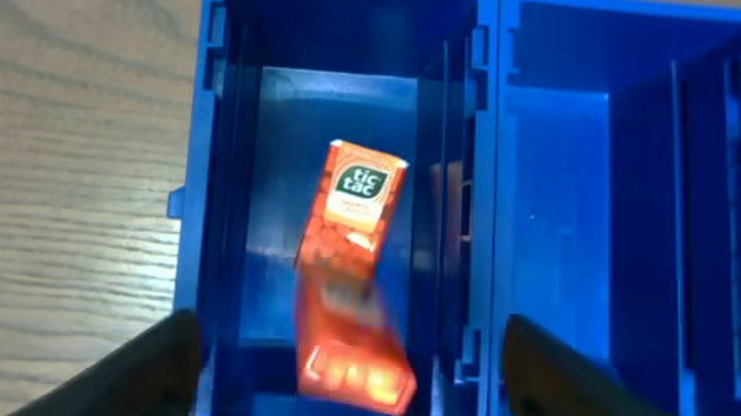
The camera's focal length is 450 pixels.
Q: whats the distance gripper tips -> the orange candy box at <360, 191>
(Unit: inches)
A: Approximately 4.1 inches
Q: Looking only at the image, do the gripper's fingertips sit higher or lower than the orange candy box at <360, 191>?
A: Lower
